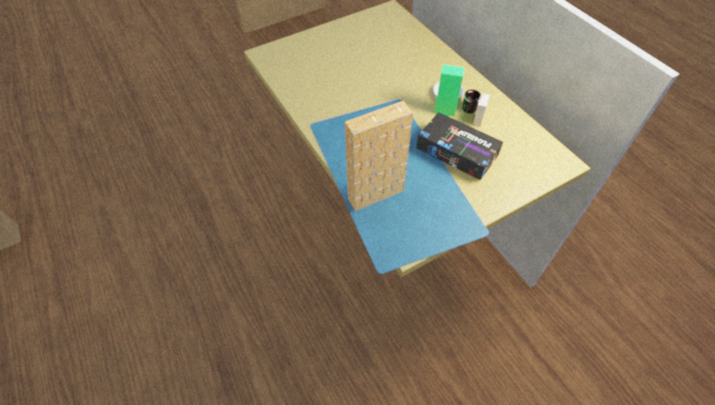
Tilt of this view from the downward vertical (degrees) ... 36
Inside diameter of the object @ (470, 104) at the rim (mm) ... 39
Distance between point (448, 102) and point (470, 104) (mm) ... 64
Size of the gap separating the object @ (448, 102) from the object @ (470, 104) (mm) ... 15
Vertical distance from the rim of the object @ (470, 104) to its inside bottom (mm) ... 45
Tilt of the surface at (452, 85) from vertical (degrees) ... 0
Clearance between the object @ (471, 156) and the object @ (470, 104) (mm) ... 92
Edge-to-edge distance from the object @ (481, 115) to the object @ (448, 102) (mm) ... 54
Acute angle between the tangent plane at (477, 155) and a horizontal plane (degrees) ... 0
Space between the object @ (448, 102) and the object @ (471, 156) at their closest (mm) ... 47
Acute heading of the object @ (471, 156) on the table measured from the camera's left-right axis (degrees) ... 36
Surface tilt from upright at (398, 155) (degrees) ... 0
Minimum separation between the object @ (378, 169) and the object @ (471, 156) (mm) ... 119
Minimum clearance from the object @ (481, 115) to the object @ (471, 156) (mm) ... 60
